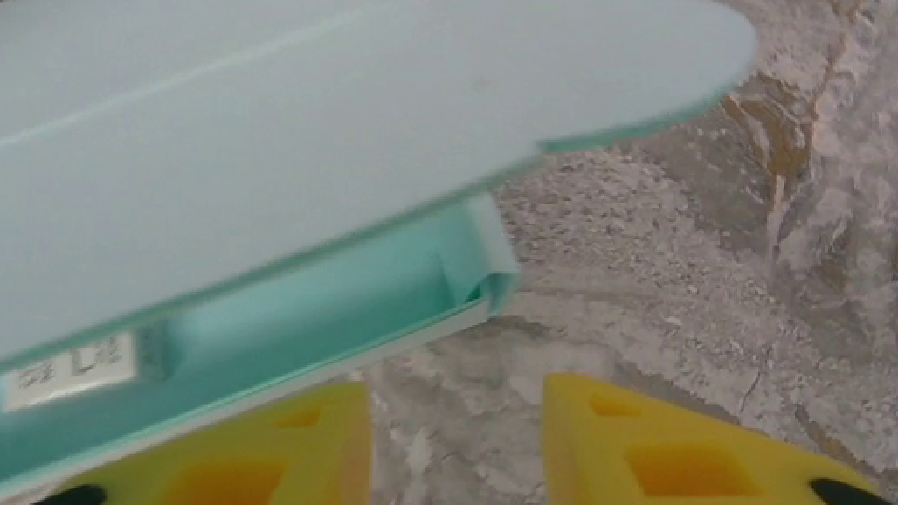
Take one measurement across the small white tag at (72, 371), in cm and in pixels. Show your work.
Physical span ≈ 3.1 cm
Edge pixels: (6, 391), (137, 352)
Apparent span = √((137 - 6)² + (391 - 352)²) = 137 px
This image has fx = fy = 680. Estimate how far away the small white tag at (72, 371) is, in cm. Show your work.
Depth = focal length · physical span / apparent span = 680 · 3.1 / 137 = 15.4 cm
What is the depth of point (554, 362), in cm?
16.3
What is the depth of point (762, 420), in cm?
15.6
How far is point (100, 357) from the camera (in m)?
0.151
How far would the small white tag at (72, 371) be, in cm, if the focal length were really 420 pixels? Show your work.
Depth = focal length · physical span / apparent span = 420 · 3.1 / 137 = 9.5 cm
